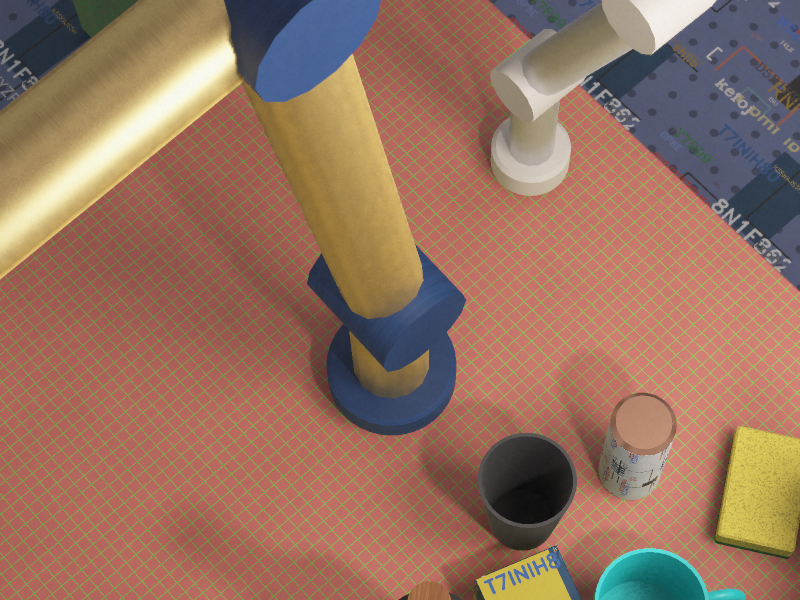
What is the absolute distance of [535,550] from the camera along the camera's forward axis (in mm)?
1650

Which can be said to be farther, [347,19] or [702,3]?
[702,3]

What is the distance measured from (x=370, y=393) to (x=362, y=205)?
0.428 m

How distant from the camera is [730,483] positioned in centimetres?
164.2

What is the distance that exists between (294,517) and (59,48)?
1345 millimetres

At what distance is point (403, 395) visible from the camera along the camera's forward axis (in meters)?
1.668

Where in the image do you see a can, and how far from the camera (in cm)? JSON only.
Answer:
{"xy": [637, 445], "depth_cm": 154.4}

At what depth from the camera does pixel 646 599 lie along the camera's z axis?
64.11 inches

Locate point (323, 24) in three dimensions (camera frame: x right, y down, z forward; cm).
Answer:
(-3.9, -14.2, 100.0)

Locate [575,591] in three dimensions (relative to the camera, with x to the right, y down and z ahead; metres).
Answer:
(0.141, 0.234, 1.563)

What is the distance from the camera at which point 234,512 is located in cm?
166.8

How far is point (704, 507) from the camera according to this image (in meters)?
1.662

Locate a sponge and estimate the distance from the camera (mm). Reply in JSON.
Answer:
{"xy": [761, 494], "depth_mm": 1638}

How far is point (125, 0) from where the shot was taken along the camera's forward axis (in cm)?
274.8

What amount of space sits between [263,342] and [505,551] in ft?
0.935

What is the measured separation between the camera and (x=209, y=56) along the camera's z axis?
990 millimetres

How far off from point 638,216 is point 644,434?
28.6 cm

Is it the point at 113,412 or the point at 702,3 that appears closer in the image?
the point at 702,3

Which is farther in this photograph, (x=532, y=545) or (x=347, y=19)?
(x=532, y=545)
